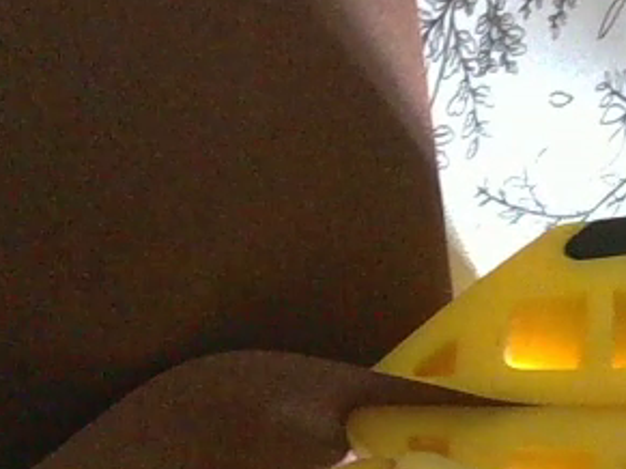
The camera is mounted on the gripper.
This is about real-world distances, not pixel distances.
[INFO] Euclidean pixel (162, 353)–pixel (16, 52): 3.8 centimetres
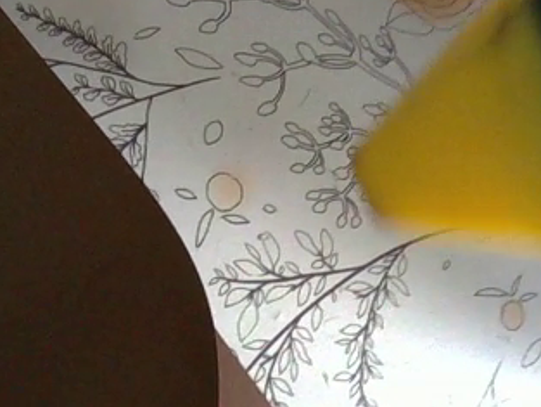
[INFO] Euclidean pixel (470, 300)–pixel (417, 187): 8.5 centimetres
